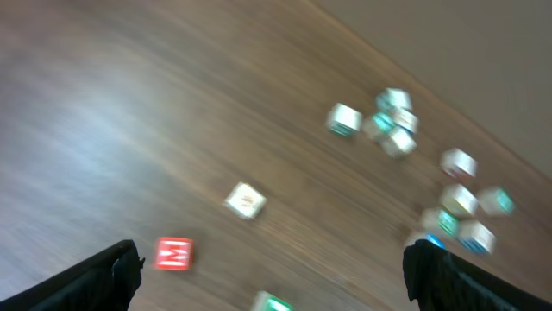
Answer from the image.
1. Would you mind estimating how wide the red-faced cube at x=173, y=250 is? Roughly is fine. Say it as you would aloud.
thirty-four millimetres
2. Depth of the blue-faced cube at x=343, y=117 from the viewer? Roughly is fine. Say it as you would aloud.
three hundred ninety-seven millimetres
